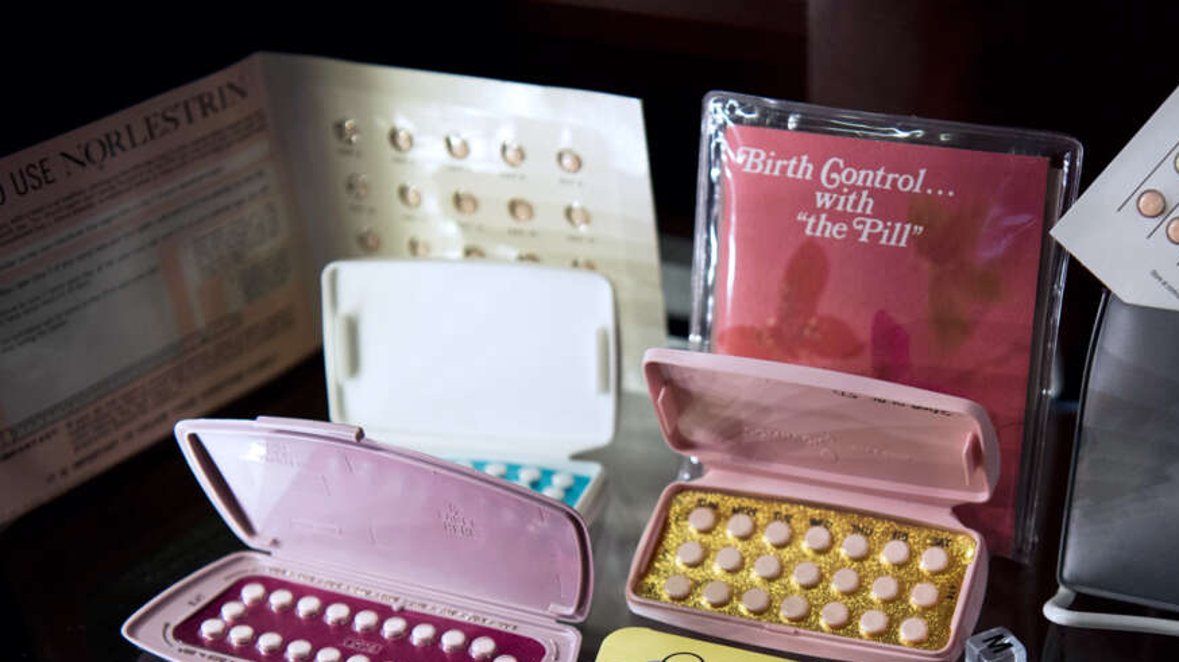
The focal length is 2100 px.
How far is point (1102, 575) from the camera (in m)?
0.49
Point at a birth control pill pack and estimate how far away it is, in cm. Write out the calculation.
Location: (375, 584)
Edges: (192, 575), (576, 635)
Apparent size = sqrt((576 - 192)^2 + (635 - 575)^2) = 389 px
Actual size: about 9.2 cm
Distance from the camera = focal length * actual size / apparent size = 2100 * 9.2 / 389 = 49.7 cm
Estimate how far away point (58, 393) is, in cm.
53.0
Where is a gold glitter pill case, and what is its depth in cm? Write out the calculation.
Location: (816, 511)
Edges: (664, 437), (985, 562)
Apparent size = sqrt((985 - 664)^2 + (562 - 437)^2) = 344 px
Actual size: about 8.2 cm
Distance from the camera = focal length * actual size / apparent size = 2100 * 8.2 / 344 = 50.1 cm
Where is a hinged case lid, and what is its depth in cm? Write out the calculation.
Location: (389, 515)
Edges: (176, 437), (590, 576)
Apparent size = sqrt((590 - 176)^2 + (576 - 437)^2) = 437 px
Actual size: about 10.3 cm
Distance from the camera = focal length * actual size / apparent size = 2100 * 10.3 / 437 = 49.5 cm
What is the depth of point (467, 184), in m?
0.56
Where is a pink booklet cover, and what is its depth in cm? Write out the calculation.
Location: (888, 270)
Edges: (722, 161), (1027, 367)
Apparent size = sqrt((1027 - 722)^2 + (367 - 161)^2) = 368 px
Actual size: about 8.8 cm
Distance from the camera = focal length * actual size / apparent size = 2100 * 8.8 / 368 = 50.2 cm
